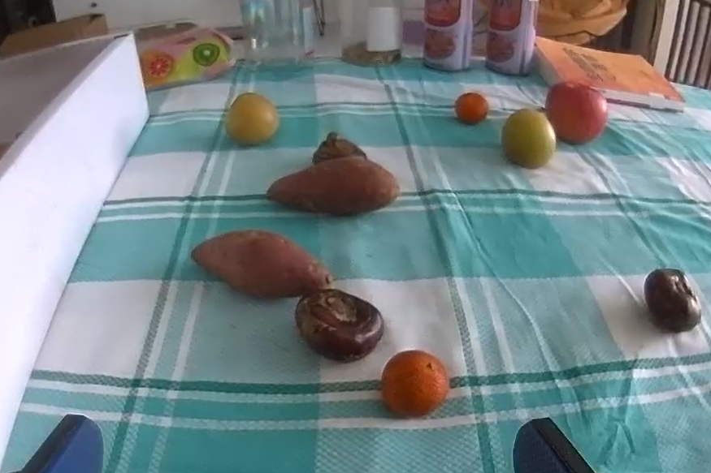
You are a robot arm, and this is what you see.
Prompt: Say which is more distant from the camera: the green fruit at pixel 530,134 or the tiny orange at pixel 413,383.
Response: I think the green fruit.

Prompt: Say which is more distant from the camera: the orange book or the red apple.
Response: I think the orange book.

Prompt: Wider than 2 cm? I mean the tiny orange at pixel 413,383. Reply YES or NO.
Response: YES

